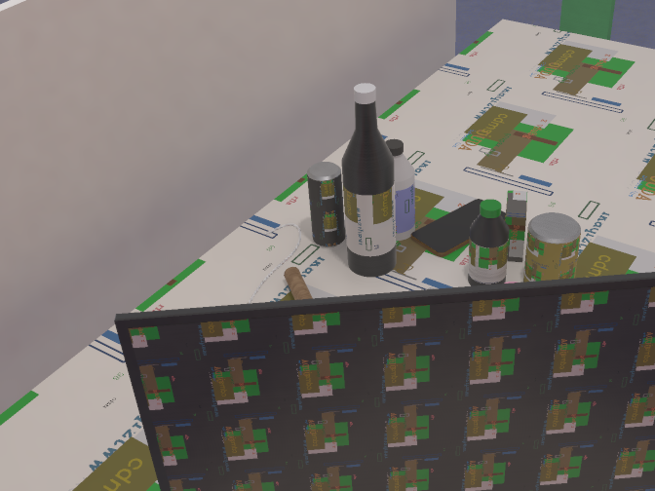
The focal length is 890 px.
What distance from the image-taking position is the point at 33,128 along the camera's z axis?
1.257 m

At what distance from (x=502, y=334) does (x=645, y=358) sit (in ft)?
0.417

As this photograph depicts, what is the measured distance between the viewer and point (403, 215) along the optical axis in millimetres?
1413

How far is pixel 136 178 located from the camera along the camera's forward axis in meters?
1.458

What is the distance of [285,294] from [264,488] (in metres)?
0.565

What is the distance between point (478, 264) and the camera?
1301mm

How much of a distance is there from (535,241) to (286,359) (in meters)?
0.638

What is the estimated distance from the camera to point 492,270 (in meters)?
1.299

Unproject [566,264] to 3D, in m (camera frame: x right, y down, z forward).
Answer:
(0.340, 0.027, 1.258)

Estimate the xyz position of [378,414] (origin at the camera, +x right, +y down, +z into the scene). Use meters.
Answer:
(0.043, 0.143, 0.753)

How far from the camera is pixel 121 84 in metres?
1.368

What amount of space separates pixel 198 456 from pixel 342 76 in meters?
1.232

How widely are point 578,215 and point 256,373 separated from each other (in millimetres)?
896

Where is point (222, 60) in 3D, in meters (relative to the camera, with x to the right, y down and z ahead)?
(-0.180, -0.318, 1.544)

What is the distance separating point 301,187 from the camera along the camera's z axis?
158.6 centimetres

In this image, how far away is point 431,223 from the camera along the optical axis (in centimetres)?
145.9

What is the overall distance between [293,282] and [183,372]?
62.4cm

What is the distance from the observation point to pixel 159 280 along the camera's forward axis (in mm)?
1582
